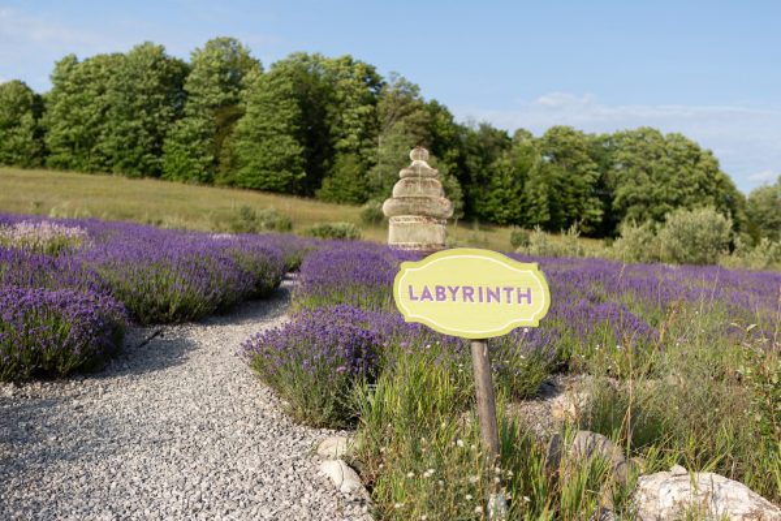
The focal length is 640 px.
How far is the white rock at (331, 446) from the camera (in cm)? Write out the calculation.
Endpoints: (317, 448), (349, 447)
Real span ≈ 17.6 cm
Span in the image = √((349 − 317)² + (448 − 447)²) = 32 px
Depth = focal length × real span / span in the image = 640 × 17.6 / 32 = 352.0 cm
